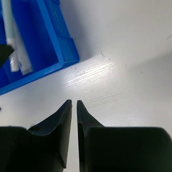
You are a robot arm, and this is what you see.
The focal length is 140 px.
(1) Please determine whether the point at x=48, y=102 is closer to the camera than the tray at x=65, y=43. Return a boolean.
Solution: false
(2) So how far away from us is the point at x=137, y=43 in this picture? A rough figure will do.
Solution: I'd estimate 0.27 m.
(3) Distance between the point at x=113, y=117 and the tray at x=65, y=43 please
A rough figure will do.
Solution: I get 0.19 m.
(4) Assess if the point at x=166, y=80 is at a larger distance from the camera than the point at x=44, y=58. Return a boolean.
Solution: false
